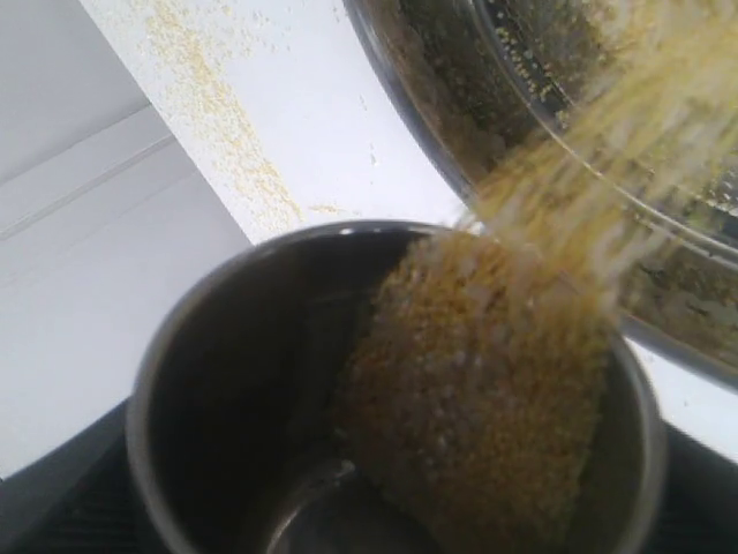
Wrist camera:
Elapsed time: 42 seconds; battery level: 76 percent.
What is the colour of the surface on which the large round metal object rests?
White.
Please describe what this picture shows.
Yellow grains are pouring between a dark metallic cup in the foreground and a large round metal vessel on a white surface, with some grains scattered nearby.
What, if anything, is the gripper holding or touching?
The gripper appears to be holding a dark, round metallic cup, although its fingers are not clearly visible.
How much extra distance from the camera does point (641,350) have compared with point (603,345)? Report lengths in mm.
Something like 154 millimeters.
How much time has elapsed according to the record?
The elapsed time is 42 seconds.
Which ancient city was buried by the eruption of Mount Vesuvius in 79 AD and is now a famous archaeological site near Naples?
The city was Pompeii.
